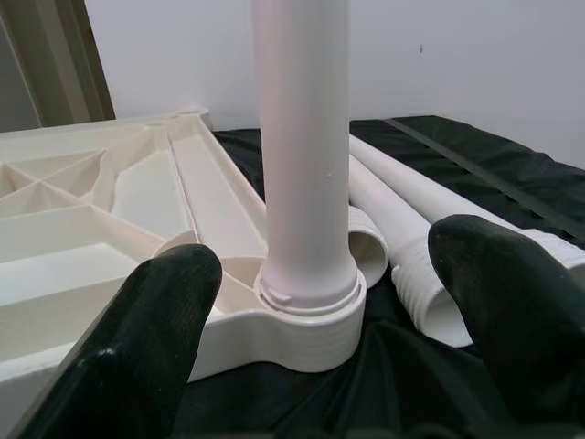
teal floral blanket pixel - Not in this picture.
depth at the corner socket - 0.153 m.
